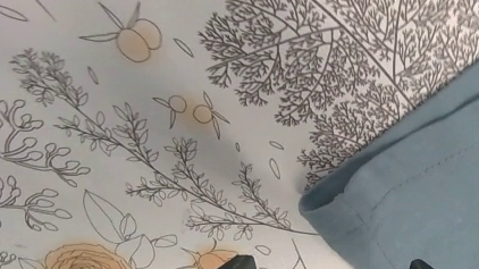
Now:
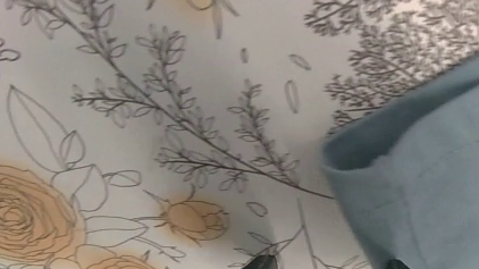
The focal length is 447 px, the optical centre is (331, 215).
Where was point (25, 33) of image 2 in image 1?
[93, 155]
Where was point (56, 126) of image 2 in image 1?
[116, 212]
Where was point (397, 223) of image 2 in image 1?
[369, 245]
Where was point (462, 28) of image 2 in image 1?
[384, 106]
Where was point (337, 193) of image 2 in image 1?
[318, 229]
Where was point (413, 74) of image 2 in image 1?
[357, 140]
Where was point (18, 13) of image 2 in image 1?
[88, 144]
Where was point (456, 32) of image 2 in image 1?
[381, 109]
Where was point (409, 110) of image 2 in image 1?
[359, 165]
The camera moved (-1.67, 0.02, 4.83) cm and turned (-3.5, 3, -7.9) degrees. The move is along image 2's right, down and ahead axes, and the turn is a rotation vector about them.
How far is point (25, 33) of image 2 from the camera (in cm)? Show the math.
Match in image 1: (93, 155)
Lens distortion: too large to triangulate
Estimated depth ≈ 10.7 cm
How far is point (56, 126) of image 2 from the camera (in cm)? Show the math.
Match in image 1: (116, 212)
Lens distortion: small
With the camera's turn undone = (116, 212) rotated by (3.5, -3, 7.9) degrees = (90, 152)
Parallax in x = 90 - 56 = 34 px
Pixels from centre = 90 - 331 = -241 px
Depth = (focal length * move right - pixels from centre * move ahead) / parallax = (447 * (-1.67) - (-241) * 4.83) / 34 = (-746.49 - (-1164.03)) / 34 = 417.54 / 34 = 12.3 cm
